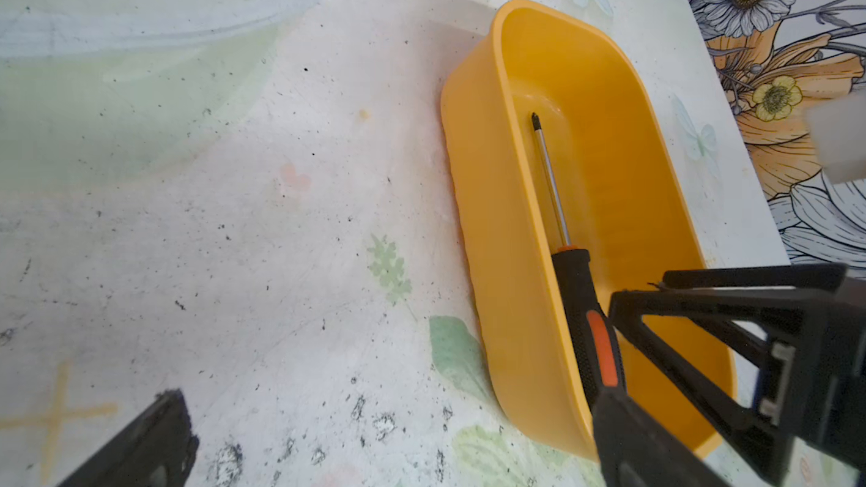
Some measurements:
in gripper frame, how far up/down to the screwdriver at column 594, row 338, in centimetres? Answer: down: 10.4 cm
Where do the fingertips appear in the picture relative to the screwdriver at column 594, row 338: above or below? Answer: below
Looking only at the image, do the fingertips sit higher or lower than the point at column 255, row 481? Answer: higher
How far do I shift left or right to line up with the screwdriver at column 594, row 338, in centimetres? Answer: right: 11.9 cm
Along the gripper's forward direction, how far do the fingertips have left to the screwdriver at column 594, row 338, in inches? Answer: 4.8 in
